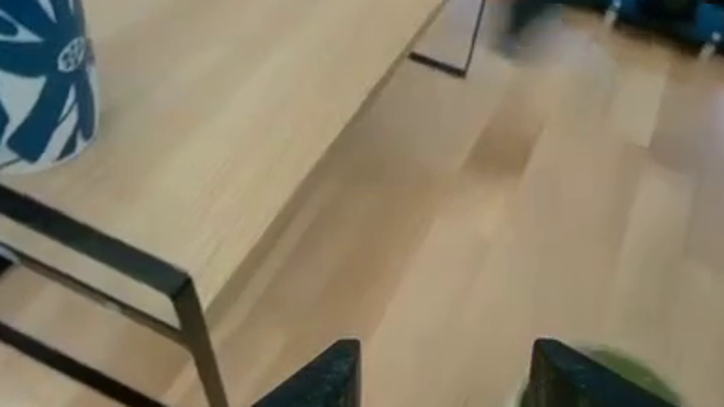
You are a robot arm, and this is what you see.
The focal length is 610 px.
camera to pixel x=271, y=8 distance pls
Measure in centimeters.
37.9 centimeters
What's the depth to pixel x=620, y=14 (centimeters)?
67.1 centimeters
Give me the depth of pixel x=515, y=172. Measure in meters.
0.515 meters
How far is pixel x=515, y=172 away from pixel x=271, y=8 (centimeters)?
24.8 centimeters
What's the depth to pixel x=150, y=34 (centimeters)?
35.1 centimeters
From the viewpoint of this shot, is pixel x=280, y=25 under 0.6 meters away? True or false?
True
